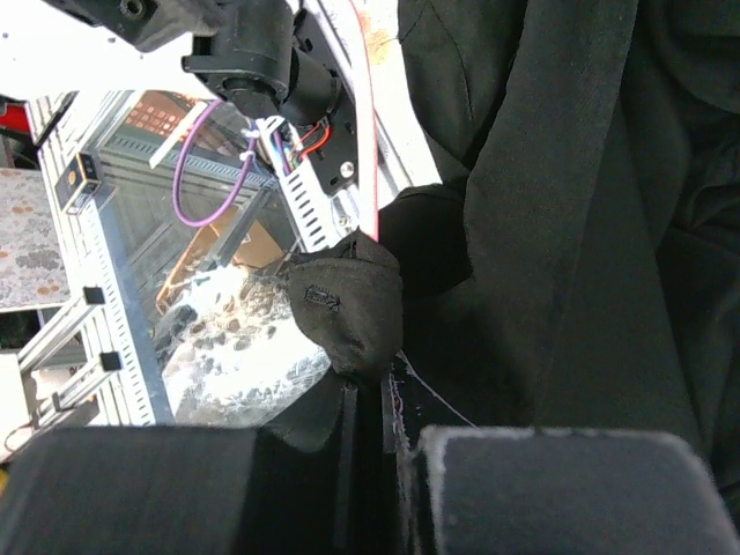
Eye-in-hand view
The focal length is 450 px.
Query: Can you tell me which is farther away, point (9, 222) or point (267, 281)?
Result: point (9, 222)
Query: How distant is point (267, 281) from point (333, 402)? A rough figure will do.
Result: 43 centimeters
Query: How do point (154, 253) and point (333, 402) compare, which is closer to the camera?
Result: point (333, 402)
Query: How far does the camera sit from point (69, 416)? A rough figure will do.
Result: 71 centimeters
Query: Is point (65, 337) less than 50 centimeters away from where the picture was taken? Yes or no?
Result: no
Query: In this picture, how far from the camera is point (271, 139)? A rough figure will do.
Result: 50 centimeters
